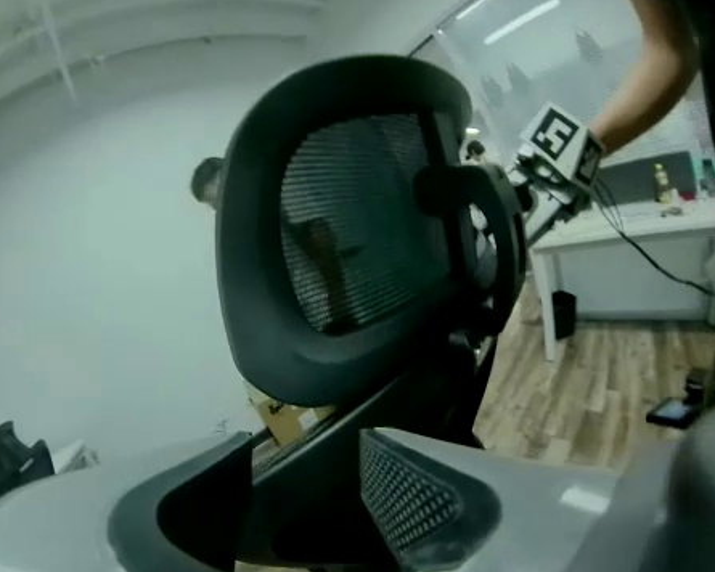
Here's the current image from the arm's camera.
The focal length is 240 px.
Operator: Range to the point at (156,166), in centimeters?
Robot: 124.5 centimeters
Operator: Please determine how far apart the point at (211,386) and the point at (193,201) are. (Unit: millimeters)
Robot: 1275 millimeters
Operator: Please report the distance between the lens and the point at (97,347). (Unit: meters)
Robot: 0.892 meters
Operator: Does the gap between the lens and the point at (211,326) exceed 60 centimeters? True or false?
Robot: true
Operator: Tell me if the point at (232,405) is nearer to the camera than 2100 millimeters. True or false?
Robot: true
